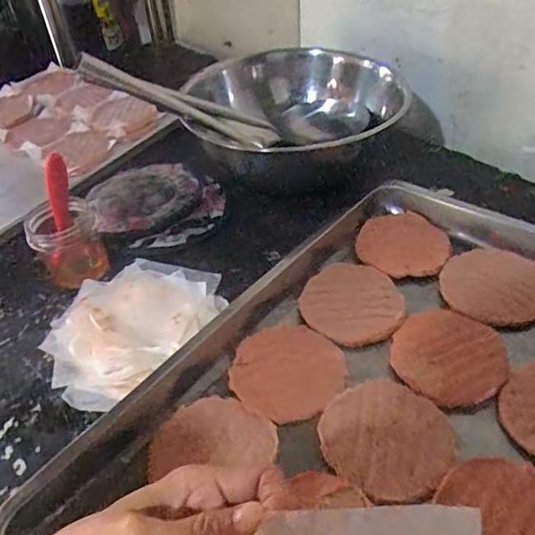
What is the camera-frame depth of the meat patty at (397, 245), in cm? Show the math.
Edges: (354, 244), (451, 244)
Physical span across the view ≈ 11.9 cm
Span in pixels = 451 - 354 = 97 px
Focal length ≈ 520 px
Depth = focal length · physical span / span in pixels = 520 · 11.9 / 97 = 63.8 cm
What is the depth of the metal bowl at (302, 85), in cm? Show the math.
Edges: (180, 91), (410, 91)
Physical span across the view ≈ 33.0 cm
Span in pixels = 410 - 180 = 230 px
Depth = focal length · physical span / span in pixels = 520 · 33.0 / 230 = 74.6 cm
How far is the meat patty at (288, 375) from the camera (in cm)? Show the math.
Edges: (228, 374), (348, 374)
Physical span across the view ≈ 11.9 cm
Span in pixels = 348 - 228 = 120 px
Depth = focal length · physical span / span in pixels = 520 · 11.9 / 120 = 51.6 cm
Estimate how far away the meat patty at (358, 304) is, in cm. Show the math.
Edges: (298, 304), (405, 304)
Physical span across the view ≈ 11.8 cm
Span in pixels = 405 - 298 = 107 px
Depth = focal length · physical span / span in pixels = 520 · 11.8 / 107 = 57.3 cm
